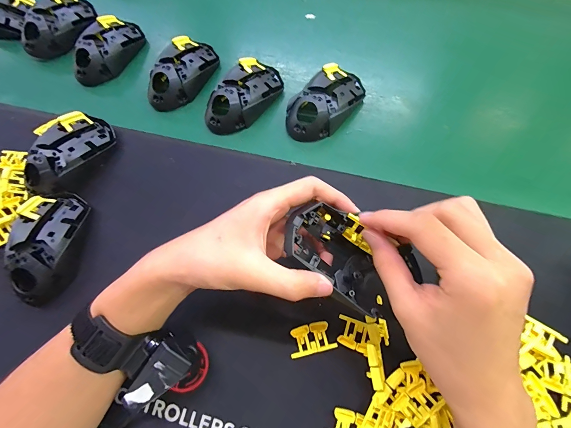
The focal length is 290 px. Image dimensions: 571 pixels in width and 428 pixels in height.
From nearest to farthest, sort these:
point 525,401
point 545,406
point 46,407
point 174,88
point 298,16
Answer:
1. point 525,401
2. point 46,407
3. point 545,406
4. point 174,88
5. point 298,16

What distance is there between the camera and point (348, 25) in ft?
1.484

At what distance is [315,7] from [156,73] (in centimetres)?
26.8

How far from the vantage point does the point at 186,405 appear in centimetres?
27.0

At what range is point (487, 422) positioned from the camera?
17.6 cm

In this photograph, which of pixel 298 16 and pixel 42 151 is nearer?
pixel 42 151

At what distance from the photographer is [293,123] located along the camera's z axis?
1.169 ft

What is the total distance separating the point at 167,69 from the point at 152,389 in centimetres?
36.0

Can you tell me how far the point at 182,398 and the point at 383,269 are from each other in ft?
0.735

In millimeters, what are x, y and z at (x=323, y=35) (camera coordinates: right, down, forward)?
(59, -278, 449)

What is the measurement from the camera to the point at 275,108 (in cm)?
38.9

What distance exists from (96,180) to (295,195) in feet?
0.884

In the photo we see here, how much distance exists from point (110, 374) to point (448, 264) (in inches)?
10.48

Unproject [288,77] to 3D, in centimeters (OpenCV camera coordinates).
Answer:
(0.4, -19.1, 40.4)

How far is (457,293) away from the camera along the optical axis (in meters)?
0.164

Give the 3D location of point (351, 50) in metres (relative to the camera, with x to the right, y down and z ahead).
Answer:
(0.108, -0.267, 0.471)

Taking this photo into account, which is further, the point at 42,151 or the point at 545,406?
the point at 42,151

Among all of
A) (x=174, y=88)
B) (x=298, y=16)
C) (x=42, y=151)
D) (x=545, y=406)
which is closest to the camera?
(x=545, y=406)

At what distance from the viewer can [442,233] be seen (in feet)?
0.563

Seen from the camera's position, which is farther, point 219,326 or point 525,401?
point 219,326

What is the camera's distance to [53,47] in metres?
0.428

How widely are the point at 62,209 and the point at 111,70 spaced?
223mm

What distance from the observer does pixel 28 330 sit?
311mm
